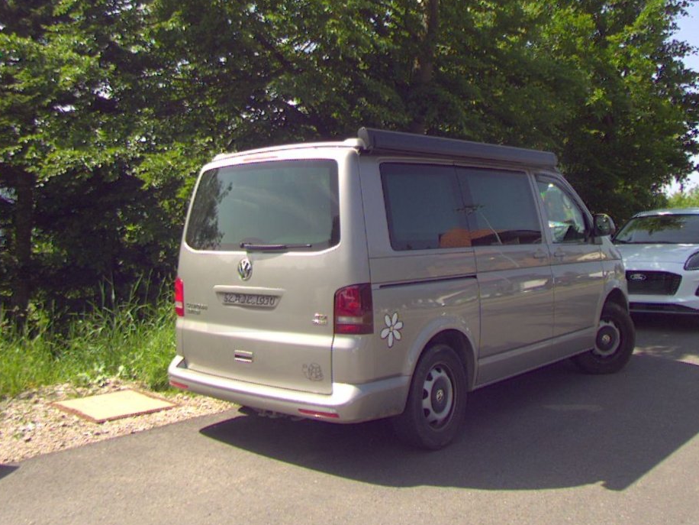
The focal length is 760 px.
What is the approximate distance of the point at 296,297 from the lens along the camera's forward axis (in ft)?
15.3

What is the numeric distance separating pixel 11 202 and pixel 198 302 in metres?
8.86

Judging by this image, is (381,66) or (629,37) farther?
(629,37)

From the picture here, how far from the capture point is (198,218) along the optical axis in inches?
207

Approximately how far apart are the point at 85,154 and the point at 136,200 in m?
1.87

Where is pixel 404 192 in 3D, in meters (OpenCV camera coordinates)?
(0.34, -0.43, 4.86)

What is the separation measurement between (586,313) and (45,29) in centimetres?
913

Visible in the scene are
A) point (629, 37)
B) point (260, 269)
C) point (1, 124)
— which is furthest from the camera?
point (629, 37)

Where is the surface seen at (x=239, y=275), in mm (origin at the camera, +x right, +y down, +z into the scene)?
(-726, 82, 4929)

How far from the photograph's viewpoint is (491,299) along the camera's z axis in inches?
214

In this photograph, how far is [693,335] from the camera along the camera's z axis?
9550mm

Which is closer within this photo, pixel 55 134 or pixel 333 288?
pixel 333 288

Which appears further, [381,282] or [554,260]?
[554,260]

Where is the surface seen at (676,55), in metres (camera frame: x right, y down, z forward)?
(7.60, -4.67, 17.96)

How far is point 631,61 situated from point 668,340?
9.03 metres

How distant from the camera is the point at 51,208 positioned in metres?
12.0

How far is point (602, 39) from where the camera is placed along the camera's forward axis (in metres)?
18.0

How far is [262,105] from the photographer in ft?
32.3

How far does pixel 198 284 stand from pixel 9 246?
9.43 metres

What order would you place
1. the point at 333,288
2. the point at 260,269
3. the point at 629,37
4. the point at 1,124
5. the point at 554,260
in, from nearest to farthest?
1. the point at 333,288
2. the point at 260,269
3. the point at 554,260
4. the point at 1,124
5. the point at 629,37

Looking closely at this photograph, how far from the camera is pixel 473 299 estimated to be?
5.22m

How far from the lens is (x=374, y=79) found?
9.30 metres

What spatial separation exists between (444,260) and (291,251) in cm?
102
